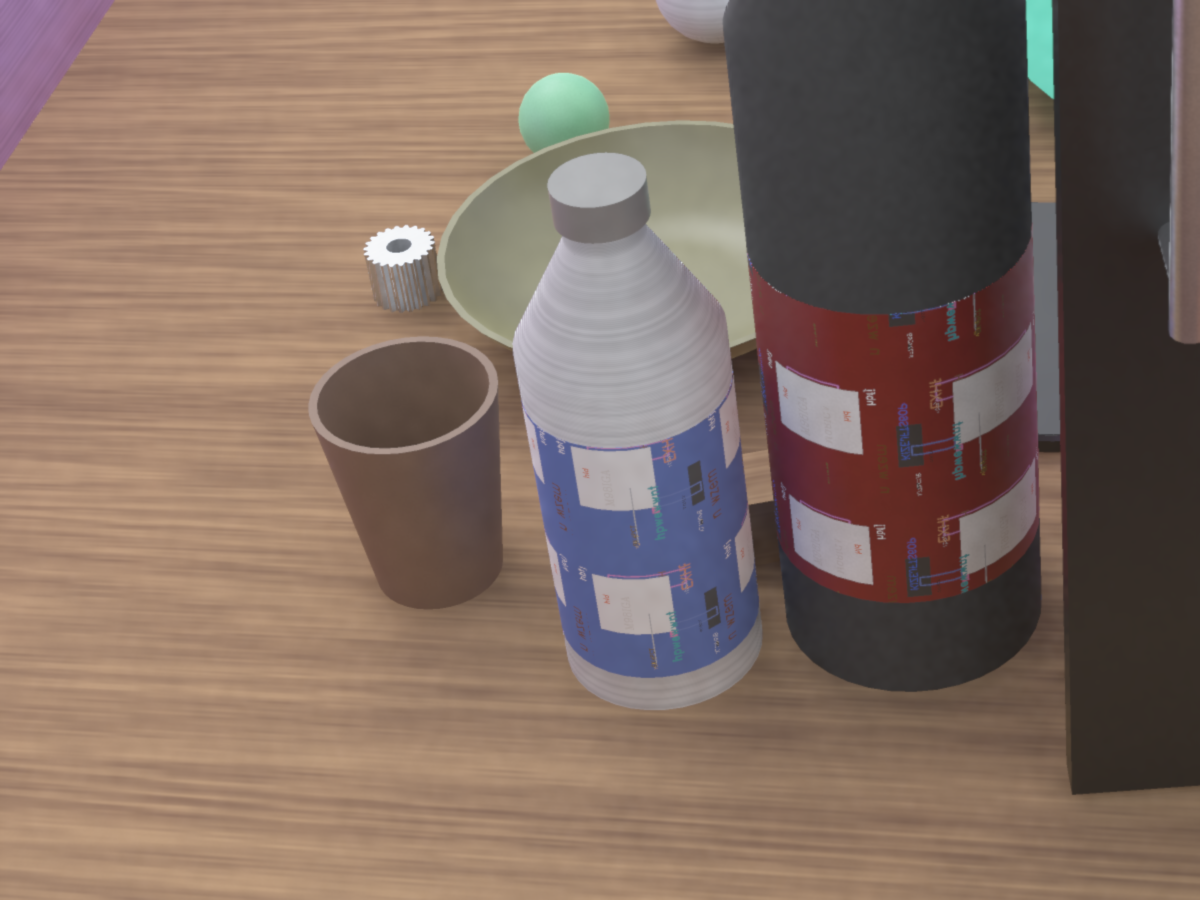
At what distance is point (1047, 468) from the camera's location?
95.5cm

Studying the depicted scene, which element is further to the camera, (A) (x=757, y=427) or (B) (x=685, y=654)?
(A) (x=757, y=427)

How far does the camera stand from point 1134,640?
78.4cm

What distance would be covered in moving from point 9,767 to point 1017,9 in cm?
42.5

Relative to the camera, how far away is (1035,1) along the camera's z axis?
118.2 cm

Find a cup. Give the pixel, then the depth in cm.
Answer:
(424, 488), 89.2 cm

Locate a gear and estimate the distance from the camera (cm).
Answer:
(403, 269), 107.0 cm

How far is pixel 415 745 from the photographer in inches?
34.77

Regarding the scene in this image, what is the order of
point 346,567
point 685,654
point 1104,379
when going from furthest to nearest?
point 346,567
point 685,654
point 1104,379

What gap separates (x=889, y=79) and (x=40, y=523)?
422 mm

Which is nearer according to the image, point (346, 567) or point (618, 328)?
point (618, 328)

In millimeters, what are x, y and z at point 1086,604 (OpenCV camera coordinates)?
(143, 46, 775)

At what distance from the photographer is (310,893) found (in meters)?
0.836

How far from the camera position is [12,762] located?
90.1cm

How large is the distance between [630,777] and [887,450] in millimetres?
141

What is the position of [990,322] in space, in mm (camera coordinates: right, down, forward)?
(118, -38, 791)

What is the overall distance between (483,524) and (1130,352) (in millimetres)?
280

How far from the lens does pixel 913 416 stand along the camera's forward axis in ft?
2.630

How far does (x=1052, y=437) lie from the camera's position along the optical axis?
957 mm
